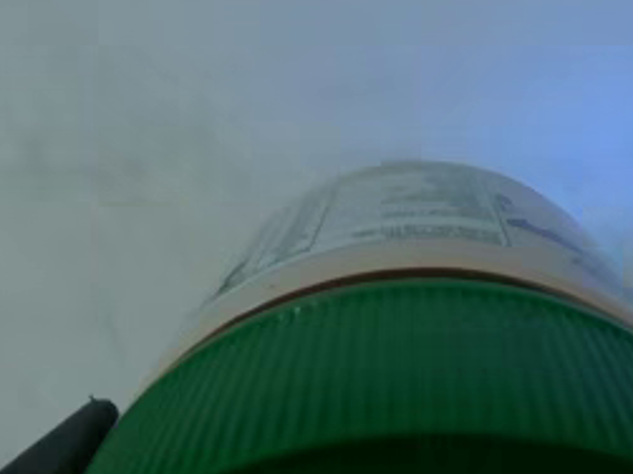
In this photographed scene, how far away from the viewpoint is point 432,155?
8.46 inches

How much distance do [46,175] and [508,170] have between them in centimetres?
16.4

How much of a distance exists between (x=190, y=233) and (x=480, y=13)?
12.4 centimetres

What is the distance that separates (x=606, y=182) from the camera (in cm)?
19.5

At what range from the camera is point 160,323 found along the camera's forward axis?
11.68 inches

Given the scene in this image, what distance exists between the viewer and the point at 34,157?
290 millimetres

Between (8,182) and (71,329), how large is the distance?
0.060 m

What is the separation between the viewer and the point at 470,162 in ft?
0.689

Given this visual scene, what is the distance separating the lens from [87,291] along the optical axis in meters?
0.308

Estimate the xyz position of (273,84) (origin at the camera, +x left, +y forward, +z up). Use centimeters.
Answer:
(1.1, 23.1, 4.3)

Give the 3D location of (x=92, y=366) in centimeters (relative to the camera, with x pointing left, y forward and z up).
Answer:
(8.3, 32.5, -4.8)

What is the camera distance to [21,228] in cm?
31.0

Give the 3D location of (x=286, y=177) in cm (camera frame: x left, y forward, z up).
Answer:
(0.8, 24.3, 1.8)

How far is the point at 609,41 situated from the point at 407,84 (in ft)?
0.175

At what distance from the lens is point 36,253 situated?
12.27 inches

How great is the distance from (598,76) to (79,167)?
0.175m

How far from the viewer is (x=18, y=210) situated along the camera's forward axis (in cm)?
30.5
